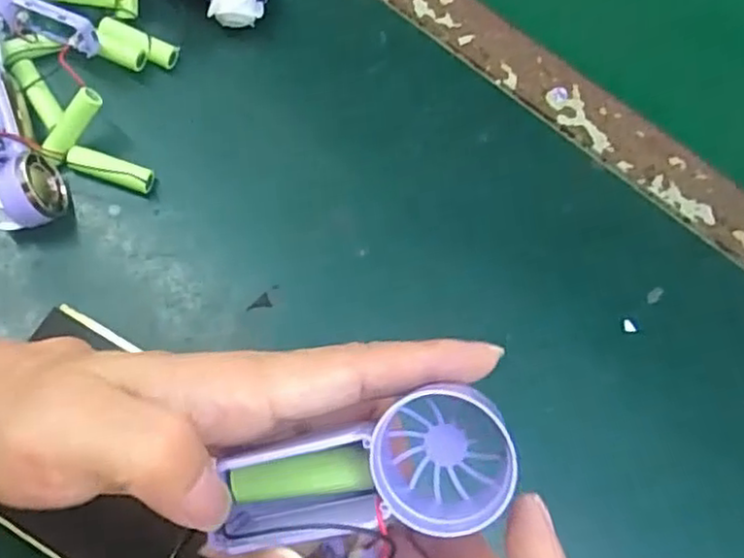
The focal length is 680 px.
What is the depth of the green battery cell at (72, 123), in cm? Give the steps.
Edges: (94, 90), (51, 156)
Real span ≈ 4.5 cm
Span in pixels = √((94 - 51)² + (156 - 90)²) = 79 px
Depth = focal length · real span / span in pixels = 680 · 4.5 / 79 = 38.7 cm
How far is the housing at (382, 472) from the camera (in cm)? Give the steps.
Edges: (223, 480), (517, 453)
Real span ≈ 8.9 cm
Span in pixels = √((517 - 223)² + (480 - 453)²) = 295 px
Depth = focal length · real span / span in pixels = 680 · 8.9 / 295 = 20.5 cm
